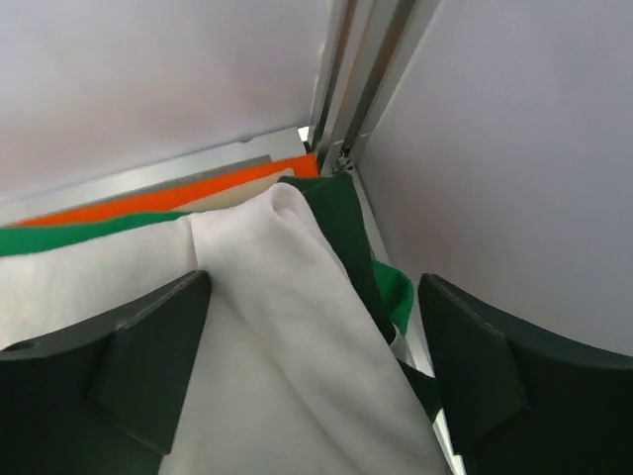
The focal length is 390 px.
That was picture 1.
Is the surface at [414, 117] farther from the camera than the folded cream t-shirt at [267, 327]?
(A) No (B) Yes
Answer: B
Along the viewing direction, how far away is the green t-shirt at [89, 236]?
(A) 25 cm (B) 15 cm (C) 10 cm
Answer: B
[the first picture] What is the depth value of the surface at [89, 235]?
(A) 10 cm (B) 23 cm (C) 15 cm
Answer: C
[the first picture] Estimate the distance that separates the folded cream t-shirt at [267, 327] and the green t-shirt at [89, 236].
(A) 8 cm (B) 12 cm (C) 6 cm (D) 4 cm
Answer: A
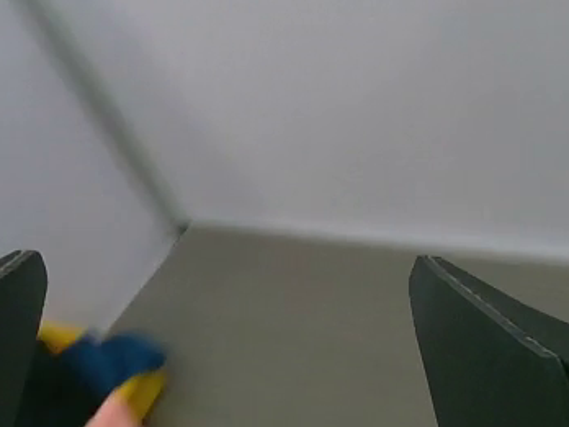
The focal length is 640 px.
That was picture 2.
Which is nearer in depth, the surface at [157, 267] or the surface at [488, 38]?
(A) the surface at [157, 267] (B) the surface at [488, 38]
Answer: B
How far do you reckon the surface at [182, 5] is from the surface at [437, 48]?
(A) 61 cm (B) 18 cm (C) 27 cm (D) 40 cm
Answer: C
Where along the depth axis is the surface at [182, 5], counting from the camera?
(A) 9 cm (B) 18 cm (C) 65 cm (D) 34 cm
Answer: C
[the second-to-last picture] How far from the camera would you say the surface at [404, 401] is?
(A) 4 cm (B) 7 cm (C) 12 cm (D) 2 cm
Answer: C
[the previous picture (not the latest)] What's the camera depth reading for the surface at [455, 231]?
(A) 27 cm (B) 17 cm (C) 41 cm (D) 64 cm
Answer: B
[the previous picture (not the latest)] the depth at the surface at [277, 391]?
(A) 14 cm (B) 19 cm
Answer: A
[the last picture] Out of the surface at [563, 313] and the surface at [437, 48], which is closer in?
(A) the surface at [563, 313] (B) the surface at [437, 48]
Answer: B
